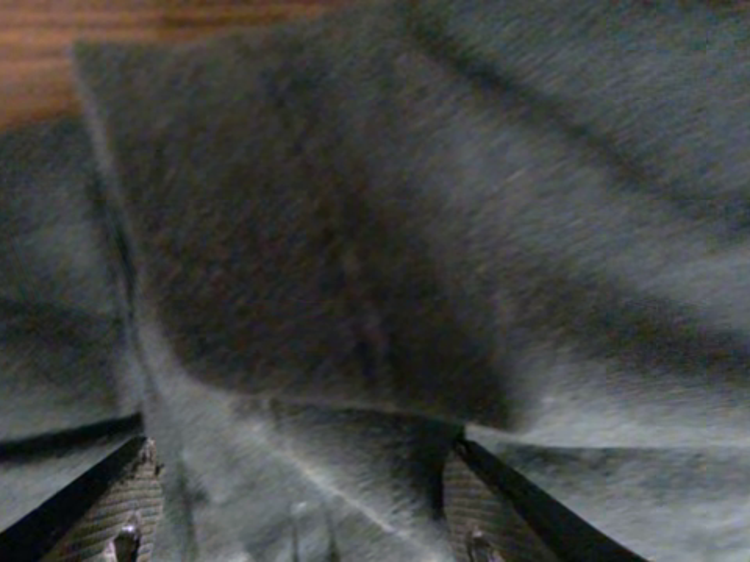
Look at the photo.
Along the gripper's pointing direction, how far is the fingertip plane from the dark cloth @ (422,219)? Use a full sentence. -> The approach depth from the fingertips to the dark cloth @ (422,219) is about 1.9 cm.
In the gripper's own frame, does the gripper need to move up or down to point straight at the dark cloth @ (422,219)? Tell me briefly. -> Move up.
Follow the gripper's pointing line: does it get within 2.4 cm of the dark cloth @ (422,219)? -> no
